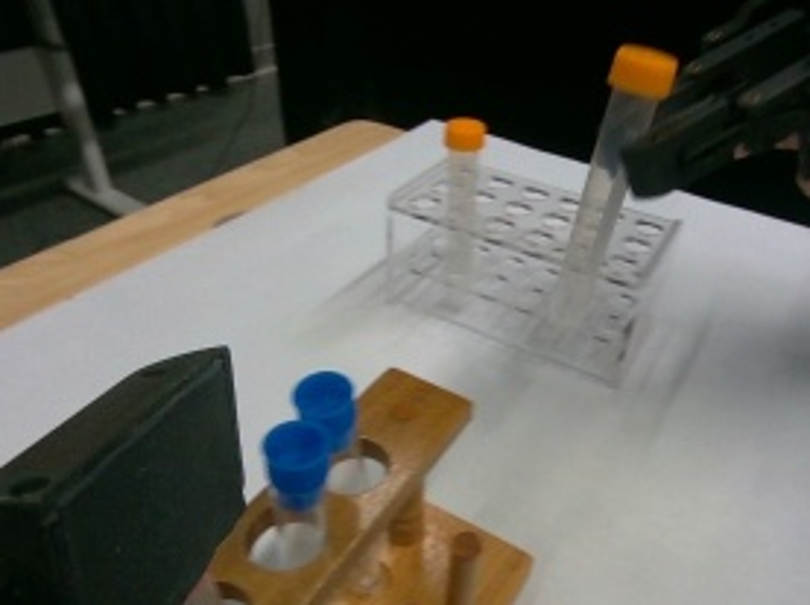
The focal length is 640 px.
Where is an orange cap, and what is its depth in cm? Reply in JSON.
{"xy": [641, 74], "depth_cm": 21.2}
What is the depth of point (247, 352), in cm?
36.1
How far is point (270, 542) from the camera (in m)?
0.184
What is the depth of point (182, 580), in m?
0.075
